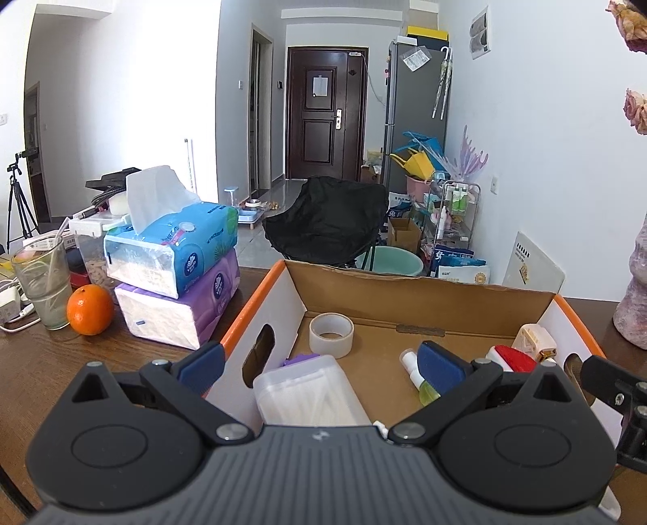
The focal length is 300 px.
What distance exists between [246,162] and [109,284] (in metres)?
3.018

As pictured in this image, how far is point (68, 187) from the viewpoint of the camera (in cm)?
254.7

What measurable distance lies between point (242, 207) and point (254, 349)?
2650 mm

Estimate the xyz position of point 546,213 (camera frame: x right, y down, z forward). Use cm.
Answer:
(88.9, -22.5, 94.6)

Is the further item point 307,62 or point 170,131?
point 307,62

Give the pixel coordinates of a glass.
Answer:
(42,283)

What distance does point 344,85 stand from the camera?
12.072 ft

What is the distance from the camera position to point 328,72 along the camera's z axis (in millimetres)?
3608

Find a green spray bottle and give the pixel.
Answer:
[418, 380]

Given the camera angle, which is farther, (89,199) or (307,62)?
(307,62)

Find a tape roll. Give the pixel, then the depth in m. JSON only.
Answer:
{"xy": [331, 329], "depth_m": 0.306}

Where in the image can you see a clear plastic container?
[309,394]

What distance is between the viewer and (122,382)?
0.077m

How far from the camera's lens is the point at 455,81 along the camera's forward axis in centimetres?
201.8

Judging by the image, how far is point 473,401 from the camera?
0.226 ft

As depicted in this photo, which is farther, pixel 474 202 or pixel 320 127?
pixel 320 127

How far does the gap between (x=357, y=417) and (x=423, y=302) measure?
166 mm

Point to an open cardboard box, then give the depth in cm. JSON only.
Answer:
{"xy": [424, 290], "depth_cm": 30.1}

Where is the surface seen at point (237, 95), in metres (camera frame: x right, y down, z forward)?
(-0.811, -1.671, 2.470)

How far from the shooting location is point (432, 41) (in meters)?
2.037

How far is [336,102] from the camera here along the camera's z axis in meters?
3.815

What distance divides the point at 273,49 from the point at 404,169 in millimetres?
2481
